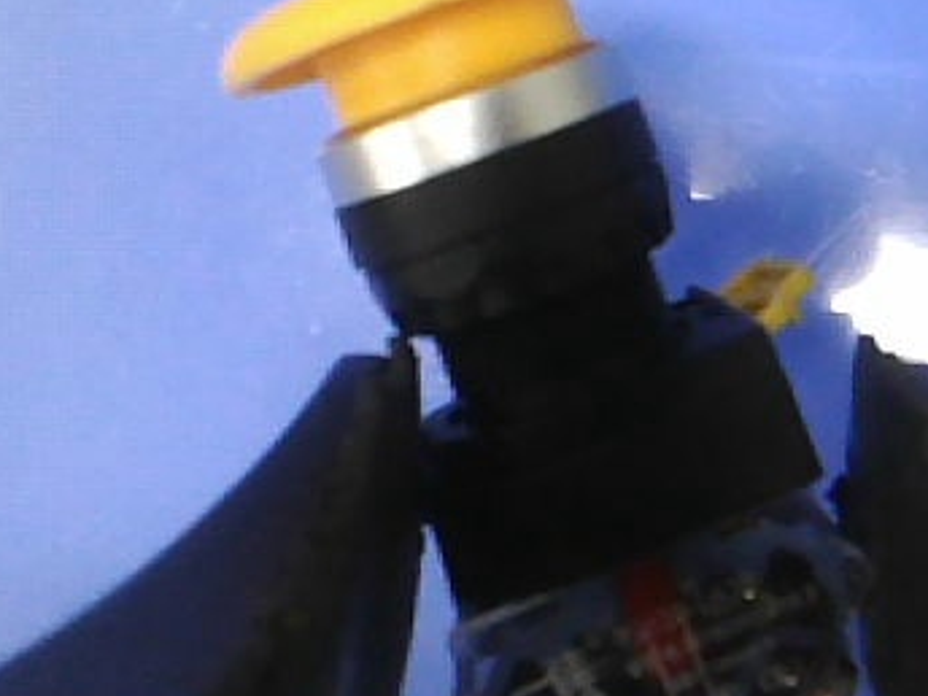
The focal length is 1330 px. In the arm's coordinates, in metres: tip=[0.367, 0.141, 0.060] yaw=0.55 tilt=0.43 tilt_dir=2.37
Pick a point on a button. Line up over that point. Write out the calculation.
Button: pixel (557, 422)
Spot straight below the gripper: (631, 531)
Error right in the image ~ -0.006 m
Error up in the image ~ 0.012 m
Image right, in the arm's axes = (cos(yaw), sin(yaw)) = (cos(0.55), sin(0.55)) = (0.853, 0.523)
Image up, in the arm's axes = (-sin(yaw), cos(yaw)) = (-0.523, 0.853)
Move = error right * image right + error up * image up = -0.006 * (0.853, 0.523) + 0.012 * (-0.523, 0.853) = (-0.011, 0.007) m
Target = tip + move = (0.367, 0.141) + (-0.011, 0.007) = (0.356, 0.148) m
Distance to move = sqrt((-0.011)**2 + 0.007**2) = 0.013 m
Lined up already (within 0.02 m)? 0.013 < 0.02, so yes
